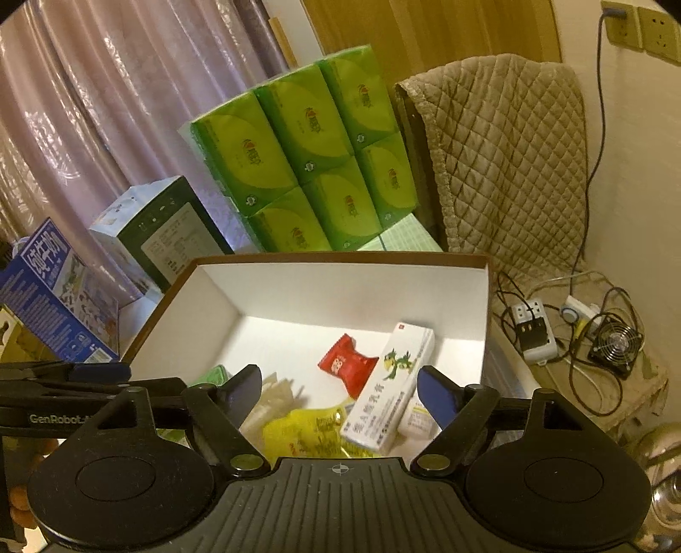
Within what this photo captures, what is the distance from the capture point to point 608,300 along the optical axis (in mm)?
543

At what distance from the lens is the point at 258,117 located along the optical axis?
302mm

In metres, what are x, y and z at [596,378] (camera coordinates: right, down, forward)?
(0.512, 0.167, 0.465)

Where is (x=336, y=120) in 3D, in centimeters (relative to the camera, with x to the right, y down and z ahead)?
(-0.4, -21.0, 34.4)

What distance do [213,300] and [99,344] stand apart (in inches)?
10.84

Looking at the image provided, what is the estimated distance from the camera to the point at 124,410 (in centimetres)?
7.0

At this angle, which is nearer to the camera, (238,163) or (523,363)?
(523,363)

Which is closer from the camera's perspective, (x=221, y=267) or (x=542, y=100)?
(x=221, y=267)

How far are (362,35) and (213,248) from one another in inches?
15.74

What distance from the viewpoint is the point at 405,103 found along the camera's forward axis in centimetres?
41.3

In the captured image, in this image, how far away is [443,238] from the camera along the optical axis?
1.855 ft

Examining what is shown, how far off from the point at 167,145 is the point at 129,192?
2.684 ft

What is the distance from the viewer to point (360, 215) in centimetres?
43.3

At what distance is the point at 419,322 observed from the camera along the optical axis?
1.003 ft

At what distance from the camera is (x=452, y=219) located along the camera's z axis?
1.742 ft

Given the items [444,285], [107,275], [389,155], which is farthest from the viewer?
[107,275]

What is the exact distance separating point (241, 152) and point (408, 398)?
0.302 metres

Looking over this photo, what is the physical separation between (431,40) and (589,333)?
0.637 meters

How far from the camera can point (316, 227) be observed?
1.343 feet

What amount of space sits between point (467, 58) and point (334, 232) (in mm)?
380

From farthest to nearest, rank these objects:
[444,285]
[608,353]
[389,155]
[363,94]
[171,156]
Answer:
[171,156] > [608,353] > [389,155] > [363,94] > [444,285]

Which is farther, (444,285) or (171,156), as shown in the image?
(171,156)

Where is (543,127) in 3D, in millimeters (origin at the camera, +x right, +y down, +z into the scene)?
(389, -319, 454)
